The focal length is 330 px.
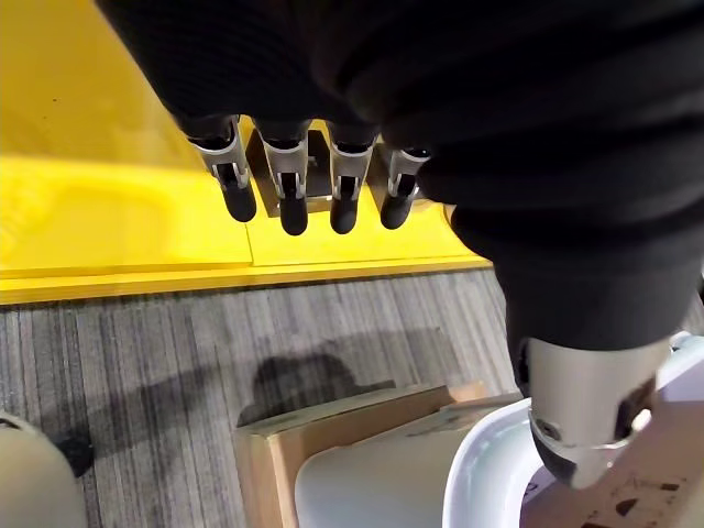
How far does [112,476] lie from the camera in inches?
17.24

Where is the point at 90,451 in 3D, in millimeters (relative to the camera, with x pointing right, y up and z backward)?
(-352, -231, -435)

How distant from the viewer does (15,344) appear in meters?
0.432

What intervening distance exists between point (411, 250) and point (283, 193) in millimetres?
388

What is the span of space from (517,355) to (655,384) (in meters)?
0.028

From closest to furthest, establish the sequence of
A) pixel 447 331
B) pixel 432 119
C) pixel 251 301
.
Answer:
pixel 432 119, pixel 251 301, pixel 447 331

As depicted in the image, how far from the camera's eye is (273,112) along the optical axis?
0.088 metres

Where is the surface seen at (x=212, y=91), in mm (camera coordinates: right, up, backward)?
(-35, 44, -80)

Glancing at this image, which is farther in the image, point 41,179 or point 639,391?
point 41,179

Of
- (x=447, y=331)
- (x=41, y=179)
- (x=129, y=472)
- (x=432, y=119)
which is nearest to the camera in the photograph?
(x=432, y=119)

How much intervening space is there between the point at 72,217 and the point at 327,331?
424mm

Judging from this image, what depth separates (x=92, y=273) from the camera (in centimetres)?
32.5

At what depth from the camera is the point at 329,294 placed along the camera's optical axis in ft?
2.219

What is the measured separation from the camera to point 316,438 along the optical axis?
0.397 meters

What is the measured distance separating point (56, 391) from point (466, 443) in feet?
1.747

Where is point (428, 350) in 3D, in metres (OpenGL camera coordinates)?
(0.158, -0.170, -0.751)

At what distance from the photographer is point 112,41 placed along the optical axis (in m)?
0.396

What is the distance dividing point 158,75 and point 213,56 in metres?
0.018

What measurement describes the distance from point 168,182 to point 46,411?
1.125 ft

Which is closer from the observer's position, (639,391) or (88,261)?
(639,391)

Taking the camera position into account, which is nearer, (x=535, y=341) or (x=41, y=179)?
(x=535, y=341)

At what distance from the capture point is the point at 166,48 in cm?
6.8

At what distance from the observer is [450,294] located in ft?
2.776
